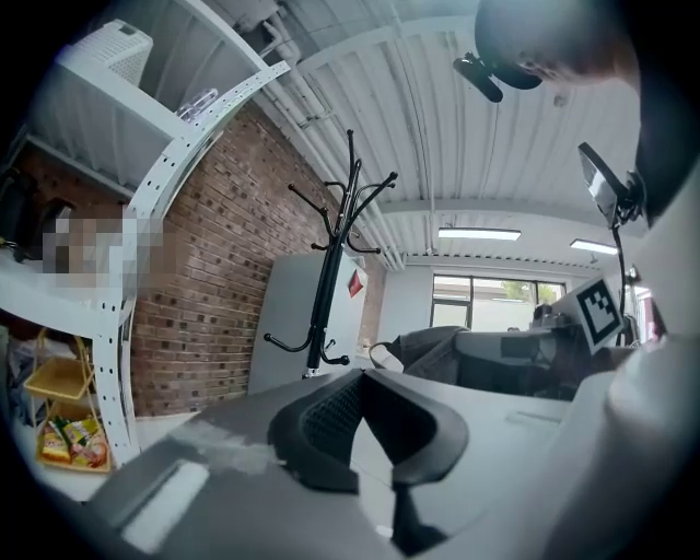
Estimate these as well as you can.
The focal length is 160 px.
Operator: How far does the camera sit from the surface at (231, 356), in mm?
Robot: 901
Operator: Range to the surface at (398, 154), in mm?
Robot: 1499
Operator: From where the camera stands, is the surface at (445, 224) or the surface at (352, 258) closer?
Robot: surface at (352, 258)
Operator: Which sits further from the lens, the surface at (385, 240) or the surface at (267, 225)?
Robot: surface at (385, 240)
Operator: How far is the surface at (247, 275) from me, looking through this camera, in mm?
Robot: 1019
